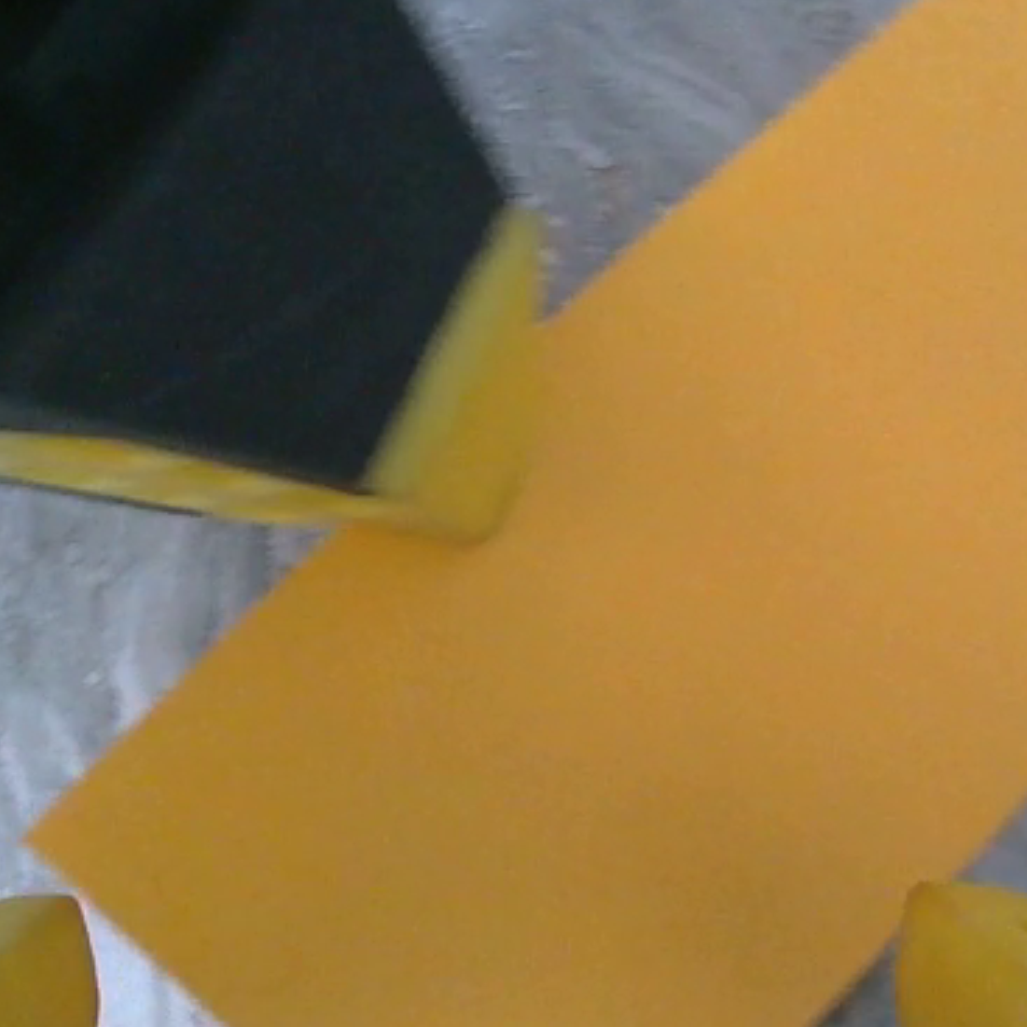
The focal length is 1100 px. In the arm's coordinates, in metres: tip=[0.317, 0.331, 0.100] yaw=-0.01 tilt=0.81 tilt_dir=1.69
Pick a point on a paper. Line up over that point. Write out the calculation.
Paper: at (521, 835)
Spot straight below the gripper: (543, 942)
Offset right in the picture: about -0.002 m
Offset up in the picture: about 0.012 m
Picture right, in the arm's axes = (cos(yaw), sin(yaw)) = (cos(-0.01), sin(-0.01)) = (1.000, -0.010)
Picture up, in the arm's axes = (-sin(yaw), cos(yaw)) = (0.010, 1.000)
Move = offset right * picture right + offset up * picture up = -0.002 * (1.000, -0.010) + 0.012 * (0.010, 1.000) = (-0.002, 0.012) m
New position = tip + move = (0.317, 0.331) + (-0.002, 0.012) = (0.315, 0.343) m
Length of the move = sqrt((-0.002)^2 + 0.012^2) = 0.012 m
Lined up to begin with (within 0.02 m)? 0.012 < 0.02, so yes
